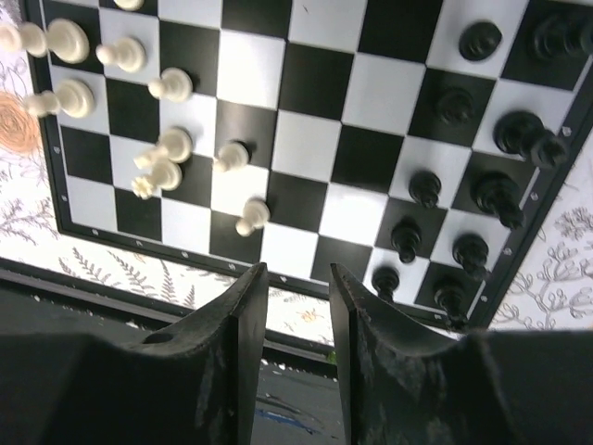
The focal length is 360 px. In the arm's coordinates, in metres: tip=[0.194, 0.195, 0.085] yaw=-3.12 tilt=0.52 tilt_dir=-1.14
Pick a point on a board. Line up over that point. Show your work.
Board: pixel (326, 85)
Going straight down, the gripper lands at: (320, 220)
Gap right in the picture ≈ 0.003 m
Gap up in the picture ≈ 0.071 m
Picture right, in the arm's axes = (cos(yaw), sin(yaw)) = (cos(-3.12), sin(-3.12)) = (-1.000, -0.022)
Picture up, in the arm's axes = (-sin(yaw), cos(yaw)) = (0.022, -1.000)
Move = gap right · picture right + gap up · picture up = 0.003 · (-1.000, -0.022) + 0.071 · (0.022, -1.000) = (-0.001, -0.071) m
Target = tip + move = (0.194, 0.195) + (-0.001, -0.071) = (0.193, 0.124) m
Distance to move = √((-0.001)² + (-0.071)²) = 0.071 m
Lined up to begin with (within 0.02 m)? 0.071 ≥ 0.02, so no
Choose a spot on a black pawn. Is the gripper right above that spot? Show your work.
Black pawn: pixel (480, 39)
Going straight down, the gripper lands at: (320, 220)
Gap right in the picture ≈ 0.066 m
Gap up in the picture ≈ 0.089 m
Picture right, in the arm's axes = (cos(yaw), sin(yaw)) = (cos(-3.12), sin(-3.12)) = (-1.000, -0.022)
Picture up, in the arm's axes = (-sin(yaw), cos(yaw)) = (0.022, -1.000)
Move = gap right · picture right + gap up · picture up = 0.066 · (-1.000, -0.022) + 0.089 · (0.022, -1.000) = (-0.064, -0.090) m
Target = tip + move = (0.194, 0.195) + (-0.064, -0.090) = (0.130, 0.105) m
Distance to move = √((-0.064)² + (-0.090)²) = 0.110 m
Lined up (within 0.02 m)? 0.110 ≥ 0.02, so no
